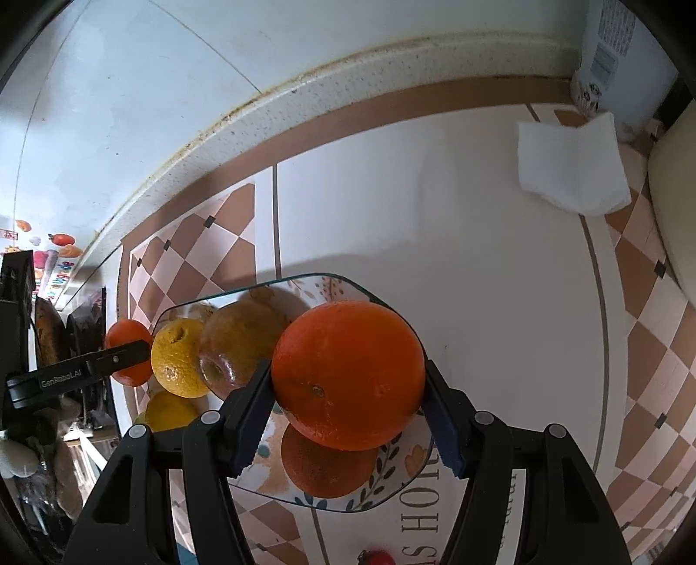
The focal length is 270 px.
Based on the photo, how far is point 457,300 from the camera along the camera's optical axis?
151mm

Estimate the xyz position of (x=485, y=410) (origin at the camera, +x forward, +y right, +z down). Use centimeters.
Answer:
(13.8, 8.5, 7.1)

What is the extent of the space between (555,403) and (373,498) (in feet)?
0.420

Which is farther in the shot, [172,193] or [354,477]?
[172,193]

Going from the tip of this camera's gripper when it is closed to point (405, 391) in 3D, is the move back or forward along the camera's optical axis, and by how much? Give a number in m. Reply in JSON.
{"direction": "back", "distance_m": 0.041}

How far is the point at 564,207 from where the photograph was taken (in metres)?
0.126

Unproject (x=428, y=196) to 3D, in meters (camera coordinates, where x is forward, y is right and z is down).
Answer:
(0.163, 0.054, -0.065)

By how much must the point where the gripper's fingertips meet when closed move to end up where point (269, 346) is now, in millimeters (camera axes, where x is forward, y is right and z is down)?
(6, -41, -9)

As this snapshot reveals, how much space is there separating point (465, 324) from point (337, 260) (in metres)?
0.093

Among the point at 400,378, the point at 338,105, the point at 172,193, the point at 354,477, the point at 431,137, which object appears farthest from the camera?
the point at 172,193

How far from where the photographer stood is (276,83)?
165 millimetres

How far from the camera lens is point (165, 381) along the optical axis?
0.153 meters

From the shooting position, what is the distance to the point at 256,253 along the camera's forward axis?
210mm

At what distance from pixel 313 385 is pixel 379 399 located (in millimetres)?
23

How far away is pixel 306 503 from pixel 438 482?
92 mm

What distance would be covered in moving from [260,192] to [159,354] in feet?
0.514

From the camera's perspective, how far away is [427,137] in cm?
16.6

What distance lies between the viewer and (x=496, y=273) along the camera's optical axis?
0.471ft

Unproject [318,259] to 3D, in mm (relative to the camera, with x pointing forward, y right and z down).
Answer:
(188, -19, -25)

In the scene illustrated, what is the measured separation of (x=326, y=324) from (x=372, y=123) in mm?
174

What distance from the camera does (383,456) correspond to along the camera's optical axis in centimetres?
14.4

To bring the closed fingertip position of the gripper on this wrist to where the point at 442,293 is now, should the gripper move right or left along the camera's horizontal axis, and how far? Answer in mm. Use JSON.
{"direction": "right", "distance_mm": 57}

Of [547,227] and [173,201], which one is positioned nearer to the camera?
[547,227]

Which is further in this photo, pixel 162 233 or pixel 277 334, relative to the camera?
pixel 162 233

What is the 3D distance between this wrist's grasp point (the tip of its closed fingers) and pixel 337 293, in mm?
45

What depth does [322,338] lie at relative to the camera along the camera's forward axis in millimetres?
92

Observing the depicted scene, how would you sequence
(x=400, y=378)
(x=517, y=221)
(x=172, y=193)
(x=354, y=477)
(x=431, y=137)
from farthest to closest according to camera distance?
(x=172, y=193) → (x=431, y=137) → (x=517, y=221) → (x=354, y=477) → (x=400, y=378)
